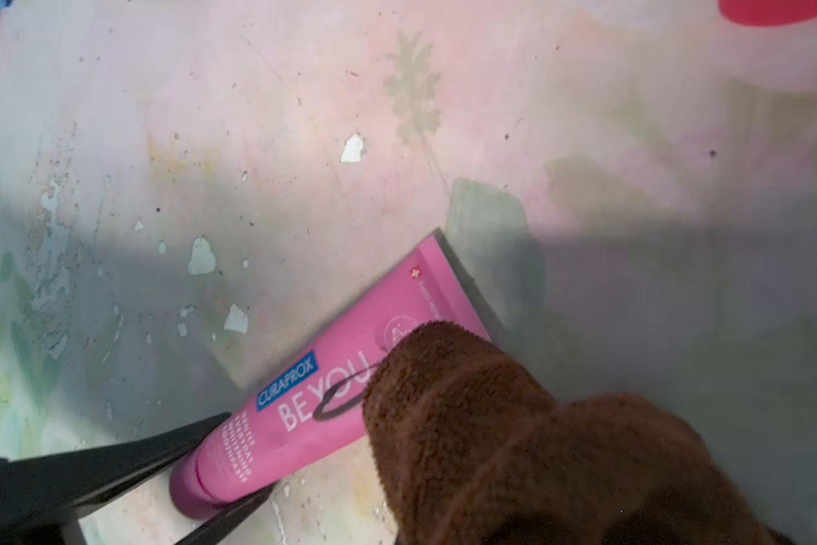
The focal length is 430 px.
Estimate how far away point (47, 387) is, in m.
0.302
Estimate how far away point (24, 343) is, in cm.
31.6
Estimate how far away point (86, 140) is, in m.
0.256
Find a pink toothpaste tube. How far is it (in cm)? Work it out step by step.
Pixel: (300, 418)
Edge pixels: (295, 360), (362, 436)
Size in pixels = sqrt((362 - 295)**2 + (436 - 360)**2) = 101 px
Physical size ~ 3.7 cm
Depth = focal length * physical size / size in pixels = 430 * 3.7 / 101 = 15.8 cm
